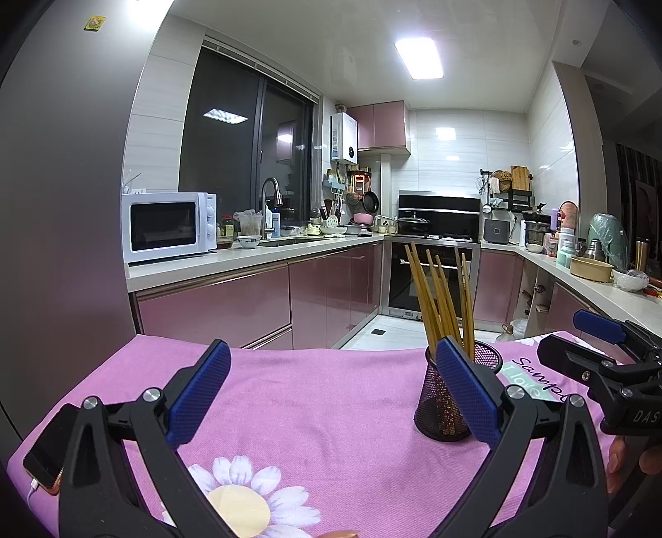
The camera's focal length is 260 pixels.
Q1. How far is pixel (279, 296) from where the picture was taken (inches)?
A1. 45.1 in

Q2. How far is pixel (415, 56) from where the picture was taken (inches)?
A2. 55.3 in

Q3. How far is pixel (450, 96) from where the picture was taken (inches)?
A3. 78.3 in

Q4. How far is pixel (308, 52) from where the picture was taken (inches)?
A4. 58.5 in

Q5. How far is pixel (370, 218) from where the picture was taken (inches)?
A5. 108.9 in

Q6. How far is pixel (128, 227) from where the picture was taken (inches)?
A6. 26.1 in

